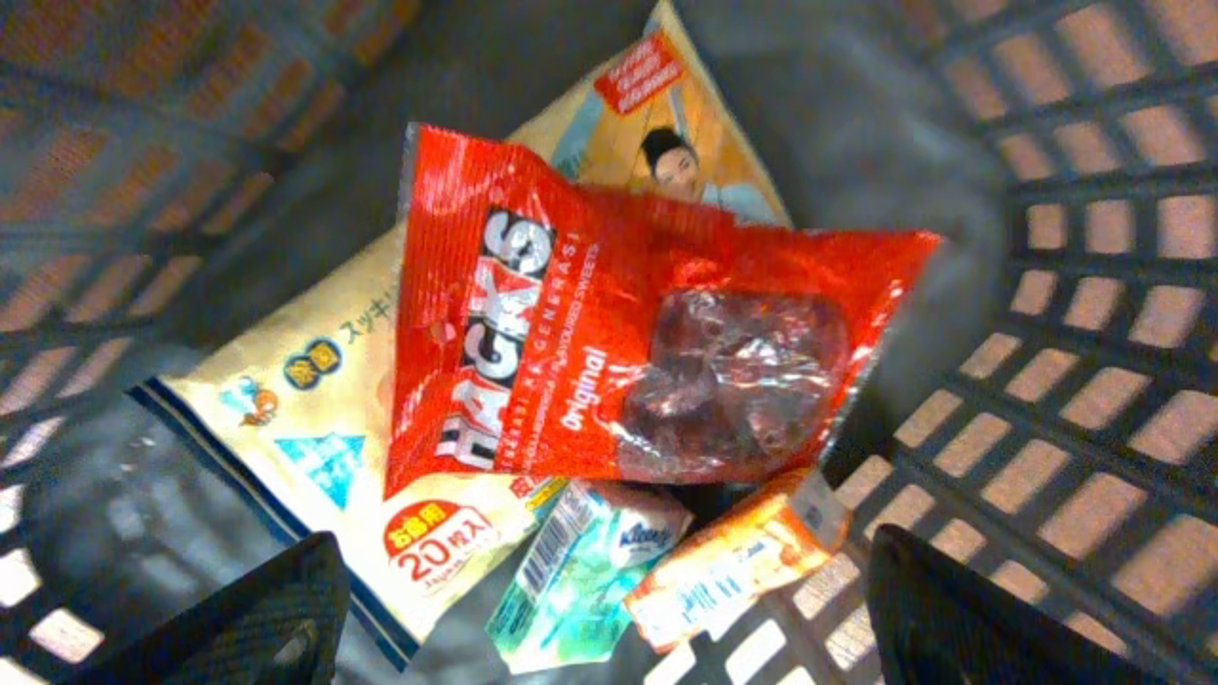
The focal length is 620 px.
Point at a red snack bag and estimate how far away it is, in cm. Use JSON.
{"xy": [640, 339], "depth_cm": 19.2}
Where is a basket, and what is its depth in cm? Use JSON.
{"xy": [196, 111], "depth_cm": 16.3}
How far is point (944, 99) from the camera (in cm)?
23.1
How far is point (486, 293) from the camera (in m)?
0.18
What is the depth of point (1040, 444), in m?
0.19
